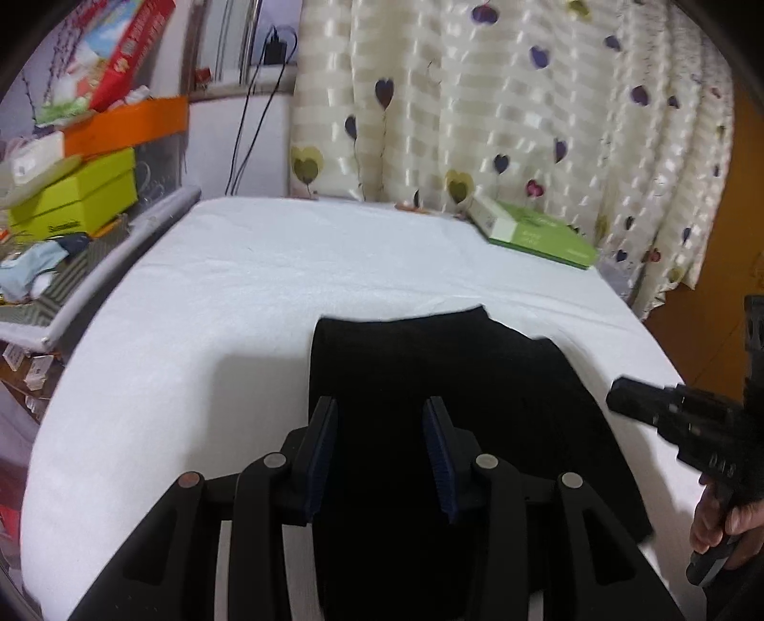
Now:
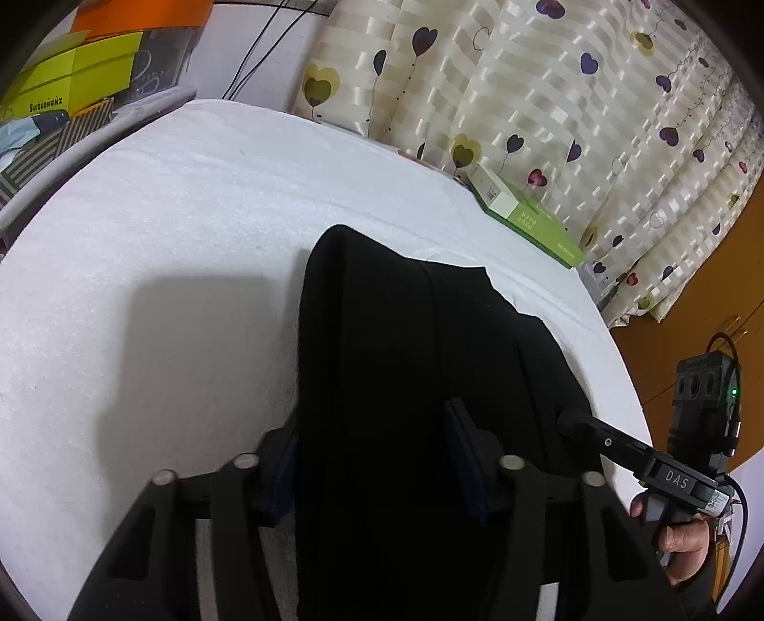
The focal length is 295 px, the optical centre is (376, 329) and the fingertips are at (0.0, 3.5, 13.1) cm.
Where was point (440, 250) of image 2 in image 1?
[443, 298]
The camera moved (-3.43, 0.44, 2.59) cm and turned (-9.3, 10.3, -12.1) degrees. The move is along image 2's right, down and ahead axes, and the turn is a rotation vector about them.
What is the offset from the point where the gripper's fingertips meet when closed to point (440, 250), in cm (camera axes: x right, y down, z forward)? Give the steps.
Match in image 1: (443, 298)
Lens distortion: small
Without the rotation = (443, 298) rotated by (9.3, -10.3, 12.1) degrees = (400, 259)
Shift in x = 400 - 440 = -40 px
Pixels from centre = 400 - 376 = 24 px
Depth = (focal length · move right - pixels from centre · move ahead) / shift = (295 · (-3.43) - 24 · 2.59) / (-40) = (-1011.85 - 62.16) / (-40) = -1074.01 / (-40) = 26.9 cm
Right of the camera ≈ 6.0 cm
Down from the camera ≈ -7.5 cm
Offset = (right, down, depth) - fingertips = (6.0, -7.5, 26.9) - (0.0, 3.5, 13.1) = (6.0, -11.0, 13.8) cm
Between the fingers? no
